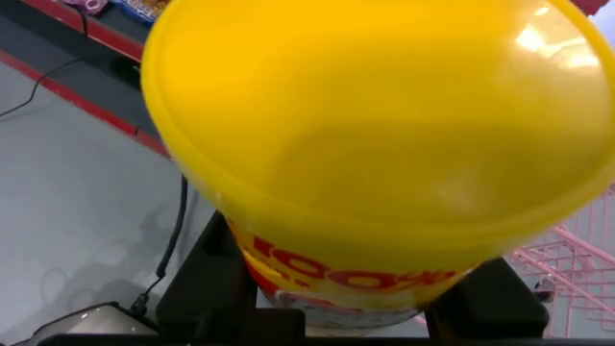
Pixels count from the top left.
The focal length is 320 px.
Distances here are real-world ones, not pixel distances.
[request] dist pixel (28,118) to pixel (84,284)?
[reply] About 67.2 centimeters, straight-line.
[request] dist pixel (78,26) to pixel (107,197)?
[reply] About 53.9 centimeters, straight-line.
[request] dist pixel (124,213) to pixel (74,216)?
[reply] About 15.6 centimeters, straight-line.
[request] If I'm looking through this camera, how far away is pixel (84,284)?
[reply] 95.8 centimeters, roughly.
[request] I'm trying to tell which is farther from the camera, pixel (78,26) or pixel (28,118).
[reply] I'd go with pixel (28,118).
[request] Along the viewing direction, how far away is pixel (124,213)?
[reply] 105.1 centimeters from the camera.
